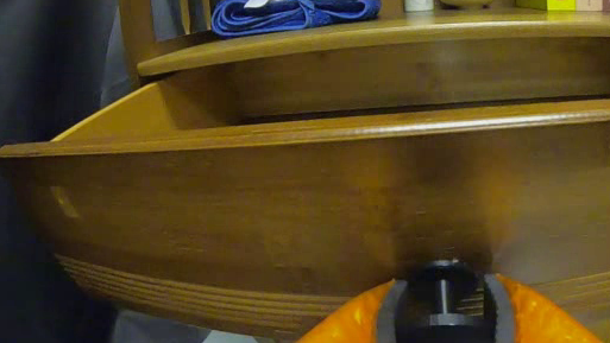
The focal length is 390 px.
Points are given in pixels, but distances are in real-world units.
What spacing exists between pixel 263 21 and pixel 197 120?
14.0 cm

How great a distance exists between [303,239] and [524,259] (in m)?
0.09

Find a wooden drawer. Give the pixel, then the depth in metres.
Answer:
(435, 191), 0.129 metres

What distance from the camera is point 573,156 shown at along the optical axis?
0.11m

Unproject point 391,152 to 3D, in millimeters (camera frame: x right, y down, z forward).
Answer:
(28, -7, 126)

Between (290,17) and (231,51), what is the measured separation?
108 mm

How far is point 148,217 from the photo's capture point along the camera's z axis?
0.18 m

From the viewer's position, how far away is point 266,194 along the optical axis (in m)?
0.15

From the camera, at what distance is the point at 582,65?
0.34 meters

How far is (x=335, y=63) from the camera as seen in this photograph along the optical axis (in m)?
0.42

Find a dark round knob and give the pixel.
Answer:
(442, 300)

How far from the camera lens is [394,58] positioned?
1.292 feet

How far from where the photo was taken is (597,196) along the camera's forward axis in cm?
11.3

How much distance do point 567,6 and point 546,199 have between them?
1.340ft

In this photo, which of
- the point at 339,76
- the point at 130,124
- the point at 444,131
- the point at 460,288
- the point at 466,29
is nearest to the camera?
the point at 444,131

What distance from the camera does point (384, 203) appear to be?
13.6 centimetres

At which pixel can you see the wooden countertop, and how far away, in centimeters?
(435, 30), 25.9 centimeters

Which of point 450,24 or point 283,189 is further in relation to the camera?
point 450,24

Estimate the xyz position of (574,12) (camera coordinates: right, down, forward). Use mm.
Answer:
(294, -211, 329)

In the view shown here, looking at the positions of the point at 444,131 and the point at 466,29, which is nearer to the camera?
the point at 444,131
